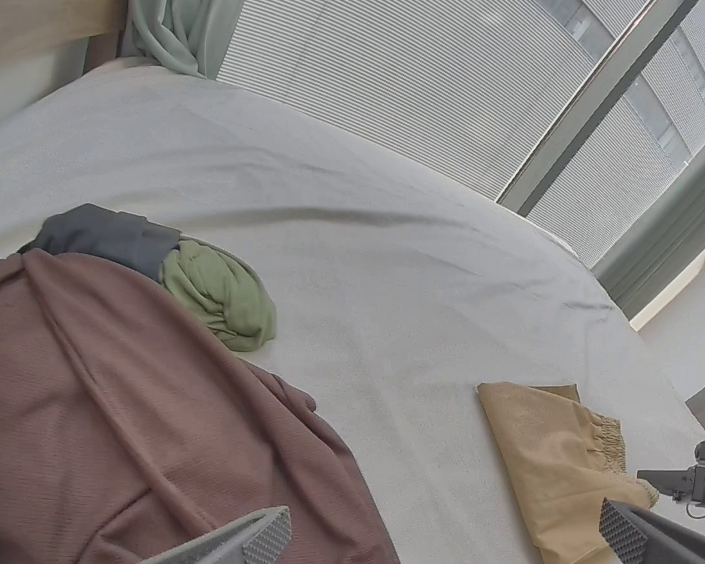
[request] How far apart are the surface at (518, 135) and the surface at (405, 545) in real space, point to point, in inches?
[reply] 60.1
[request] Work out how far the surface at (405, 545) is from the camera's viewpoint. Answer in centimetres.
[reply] 21.9
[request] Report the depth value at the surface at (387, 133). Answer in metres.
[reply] 1.249
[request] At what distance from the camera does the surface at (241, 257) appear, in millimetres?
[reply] 415
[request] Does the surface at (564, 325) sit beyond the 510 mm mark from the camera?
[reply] Yes
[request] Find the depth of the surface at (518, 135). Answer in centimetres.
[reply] 128.9
